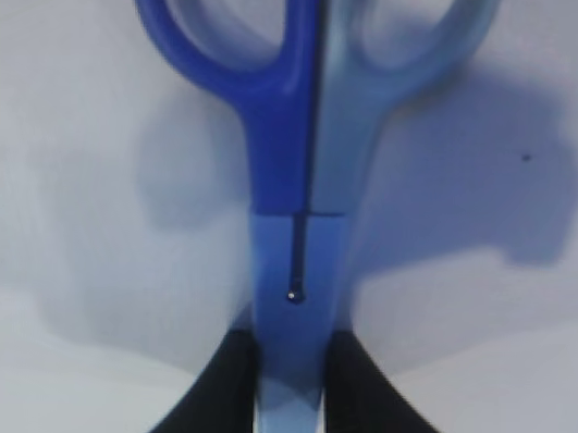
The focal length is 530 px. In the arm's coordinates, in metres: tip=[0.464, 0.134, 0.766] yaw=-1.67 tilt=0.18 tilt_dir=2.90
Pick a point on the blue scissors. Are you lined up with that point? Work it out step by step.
Blue scissors: at (307, 149)
Spot straight below the gripper: (290, 369)
Offset right in the picture ~ 0.002 m
Offset up in the picture ~ 0.054 m
Picture right, in the arm's axes = (cos(yaw), sin(yaw)) = (cos(-1.67), sin(-1.67)) = (-0.099, -0.995)
Picture up, in the arm's axes = (-sin(yaw), cos(yaw)) = (0.995, -0.099)
Move = offset right * picture right + offset up * picture up = 0.002 * (-0.099, -0.995) + 0.054 * (0.995, -0.099) = (0.054, -0.007) m
New position = tip + move = (0.464, 0.134) + (0.054, -0.007) = (0.518, 0.127) m
Length of the move = sqrt(0.054**2 + (-0.007)**2) = 0.054 m
Lined up (within 0.02 m)? 0.054 >= 0.02, so no
